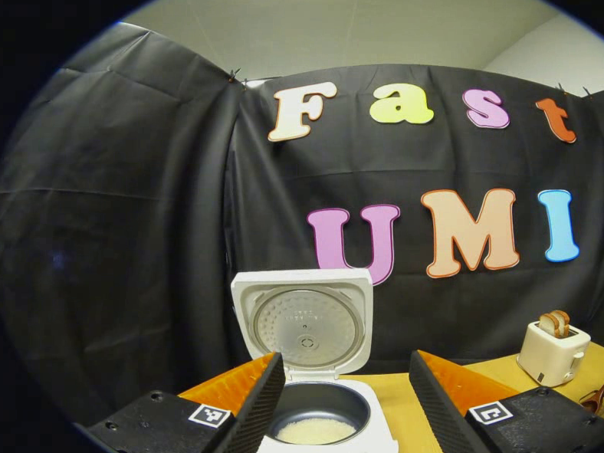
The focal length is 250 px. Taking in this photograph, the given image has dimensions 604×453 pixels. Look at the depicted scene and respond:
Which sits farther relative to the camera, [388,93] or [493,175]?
[388,93]

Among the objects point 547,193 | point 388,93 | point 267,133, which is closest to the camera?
point 547,193

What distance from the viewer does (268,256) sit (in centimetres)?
83.5

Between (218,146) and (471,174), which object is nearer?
(471,174)

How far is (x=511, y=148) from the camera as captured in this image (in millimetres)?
575

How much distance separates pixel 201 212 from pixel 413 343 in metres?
0.827

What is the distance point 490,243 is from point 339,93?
33.68 inches

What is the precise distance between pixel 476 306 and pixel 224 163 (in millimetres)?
1031

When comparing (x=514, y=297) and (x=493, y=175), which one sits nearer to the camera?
(x=514, y=297)

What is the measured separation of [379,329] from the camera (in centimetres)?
66.1

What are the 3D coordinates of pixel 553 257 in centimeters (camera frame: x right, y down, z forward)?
(78.8, 8.9, 45.8)

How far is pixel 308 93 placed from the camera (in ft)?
3.039

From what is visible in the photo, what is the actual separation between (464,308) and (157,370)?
907 mm

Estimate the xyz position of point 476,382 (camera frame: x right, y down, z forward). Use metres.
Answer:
(0.080, 0.084, 0.071)

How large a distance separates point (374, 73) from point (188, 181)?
874 mm

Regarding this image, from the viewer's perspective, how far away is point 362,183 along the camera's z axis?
2.468 ft

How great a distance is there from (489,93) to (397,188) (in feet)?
2.173

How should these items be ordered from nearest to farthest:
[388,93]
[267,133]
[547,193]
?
1. [547,193]
2. [388,93]
3. [267,133]

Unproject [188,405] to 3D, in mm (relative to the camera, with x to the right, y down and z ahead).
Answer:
(-51, 77, 64)

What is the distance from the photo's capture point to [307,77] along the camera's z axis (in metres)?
0.953

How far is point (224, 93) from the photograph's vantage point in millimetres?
926

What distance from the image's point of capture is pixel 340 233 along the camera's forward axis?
0.745 m

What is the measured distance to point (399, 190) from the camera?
703mm
